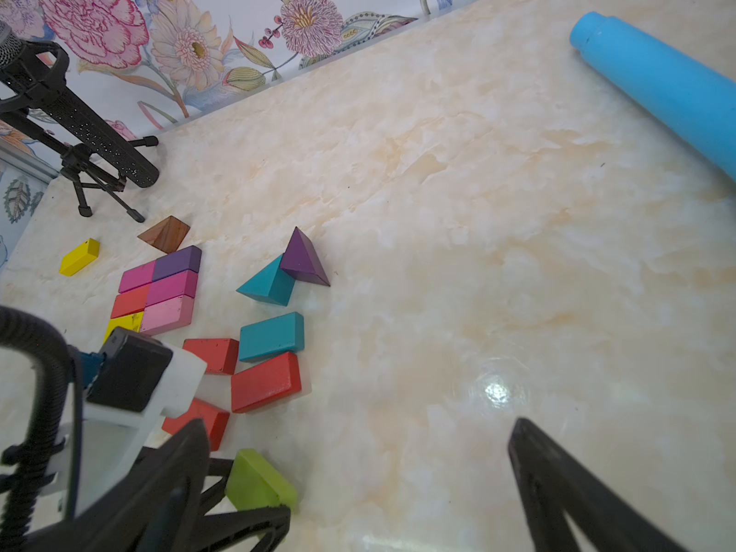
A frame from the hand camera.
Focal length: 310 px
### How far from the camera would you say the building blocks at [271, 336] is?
~10.8 inches

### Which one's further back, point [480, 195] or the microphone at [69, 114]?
the microphone at [69, 114]

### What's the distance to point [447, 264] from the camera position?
~10.2 inches

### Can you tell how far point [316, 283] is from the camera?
~11.4 inches

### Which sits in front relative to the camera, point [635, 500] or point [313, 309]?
point [635, 500]

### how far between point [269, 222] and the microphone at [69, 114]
~11.3 inches

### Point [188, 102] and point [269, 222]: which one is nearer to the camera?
point [269, 222]

